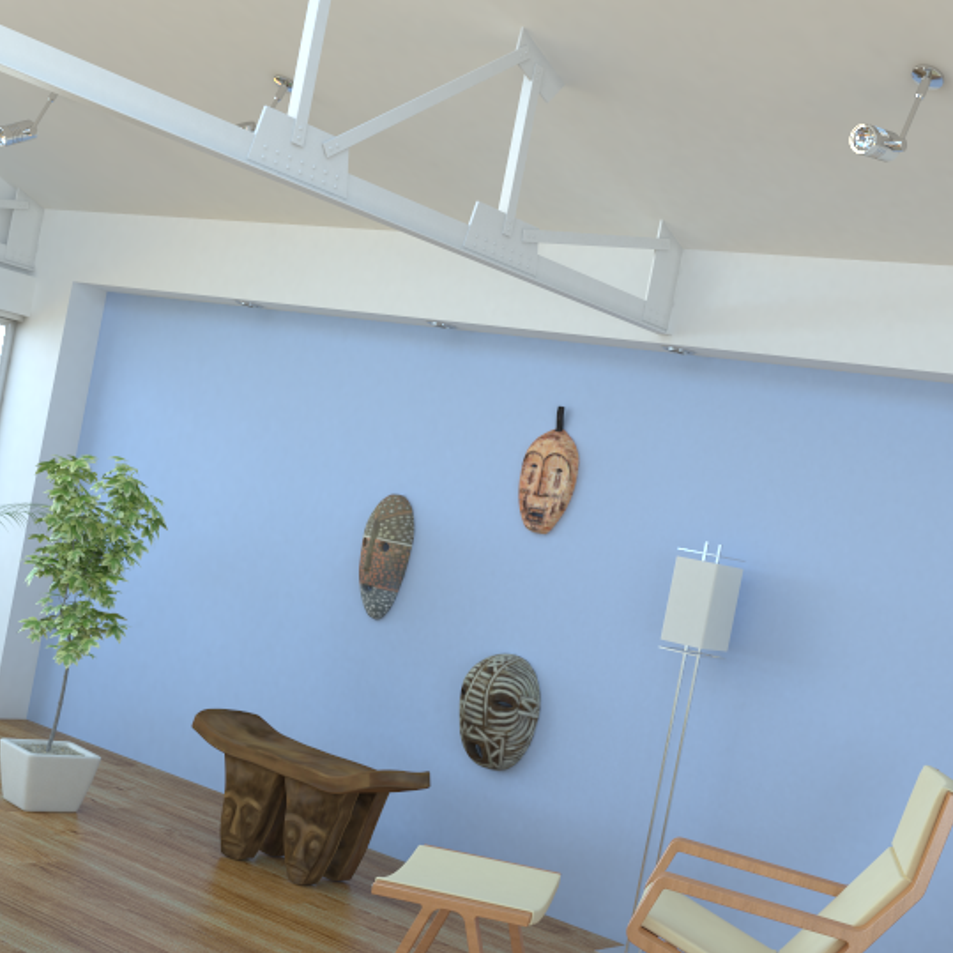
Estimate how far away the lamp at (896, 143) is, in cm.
424.6
